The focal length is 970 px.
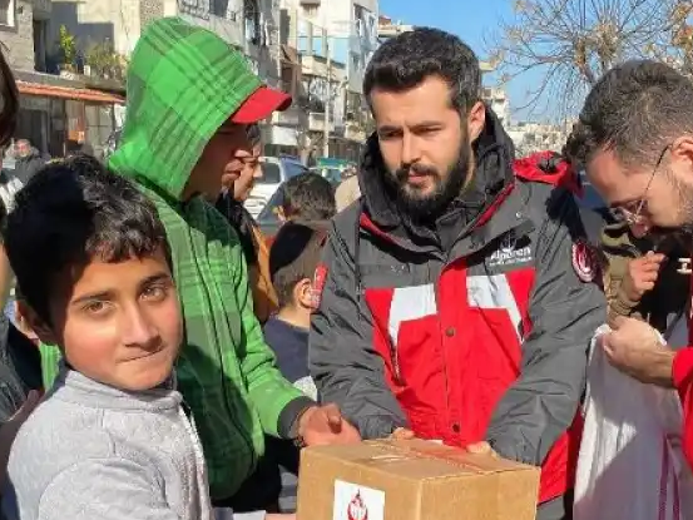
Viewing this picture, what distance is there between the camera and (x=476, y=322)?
112 inches

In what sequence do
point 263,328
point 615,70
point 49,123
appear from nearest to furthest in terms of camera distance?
point 615,70, point 263,328, point 49,123

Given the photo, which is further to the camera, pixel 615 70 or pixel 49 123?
pixel 49 123

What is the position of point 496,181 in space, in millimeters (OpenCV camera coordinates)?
(453, -238, 2909)

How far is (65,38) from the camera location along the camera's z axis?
31.7 meters

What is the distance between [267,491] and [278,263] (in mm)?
1572

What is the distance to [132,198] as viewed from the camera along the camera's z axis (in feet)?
7.07

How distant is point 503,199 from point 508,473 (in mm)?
1000

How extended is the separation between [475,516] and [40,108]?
1140 inches

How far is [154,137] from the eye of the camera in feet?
9.39

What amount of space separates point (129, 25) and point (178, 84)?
33.9 meters

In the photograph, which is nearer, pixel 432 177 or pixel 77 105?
pixel 432 177

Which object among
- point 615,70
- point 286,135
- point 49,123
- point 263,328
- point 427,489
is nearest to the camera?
point 427,489

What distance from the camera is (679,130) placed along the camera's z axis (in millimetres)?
2596

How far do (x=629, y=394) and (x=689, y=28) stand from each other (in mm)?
9699

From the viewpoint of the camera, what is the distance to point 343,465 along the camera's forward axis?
2145 mm

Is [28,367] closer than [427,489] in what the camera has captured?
No

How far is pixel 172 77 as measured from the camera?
293 cm

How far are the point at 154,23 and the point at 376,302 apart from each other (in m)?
1.11

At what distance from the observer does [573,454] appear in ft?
10.4

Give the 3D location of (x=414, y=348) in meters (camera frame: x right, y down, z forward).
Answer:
(0.20, 0.27, 2.89)

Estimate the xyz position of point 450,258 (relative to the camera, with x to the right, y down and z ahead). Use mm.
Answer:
(306, -4, 2840)

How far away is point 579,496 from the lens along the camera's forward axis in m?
3.01
